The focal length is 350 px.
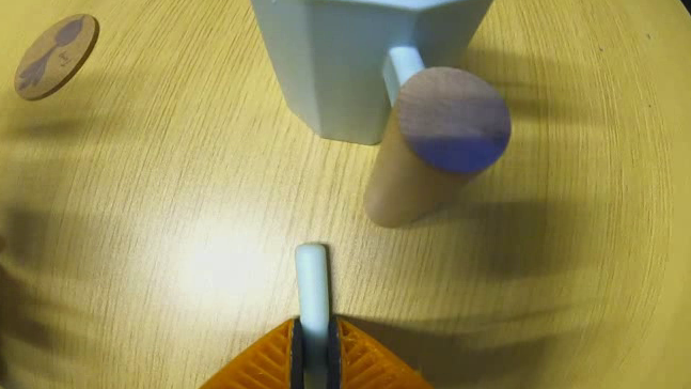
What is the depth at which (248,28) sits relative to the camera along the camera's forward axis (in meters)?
0.176

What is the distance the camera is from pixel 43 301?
5.39 inches

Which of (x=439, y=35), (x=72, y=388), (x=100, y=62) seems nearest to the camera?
(x=439, y=35)

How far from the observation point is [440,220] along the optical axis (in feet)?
0.515

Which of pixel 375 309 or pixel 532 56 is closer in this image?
pixel 375 309

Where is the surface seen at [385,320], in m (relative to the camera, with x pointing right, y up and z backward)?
(0.019, -0.065, -0.148)

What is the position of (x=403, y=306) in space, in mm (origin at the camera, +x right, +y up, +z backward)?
(27, -58, -149)

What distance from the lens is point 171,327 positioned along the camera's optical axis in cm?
14.3

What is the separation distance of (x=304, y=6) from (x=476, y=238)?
0.136m

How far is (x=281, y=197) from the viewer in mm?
158

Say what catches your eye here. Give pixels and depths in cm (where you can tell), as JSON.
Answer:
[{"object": "wooden handle", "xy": [433, 144], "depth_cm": 5.7}, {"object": "pale blue cup", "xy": [368, 5]}, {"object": "pale toothbrush", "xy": [312, 294], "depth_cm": 14.0}, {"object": "coaster", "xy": [57, 56], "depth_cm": 16.5}]

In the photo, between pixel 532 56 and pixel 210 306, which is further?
pixel 532 56

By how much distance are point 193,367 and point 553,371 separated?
194 millimetres

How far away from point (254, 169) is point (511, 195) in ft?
0.422

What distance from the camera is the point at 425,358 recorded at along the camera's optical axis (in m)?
0.144

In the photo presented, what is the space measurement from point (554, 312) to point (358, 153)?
14.3 cm

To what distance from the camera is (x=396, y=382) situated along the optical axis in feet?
0.312

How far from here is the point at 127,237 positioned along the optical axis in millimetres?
150
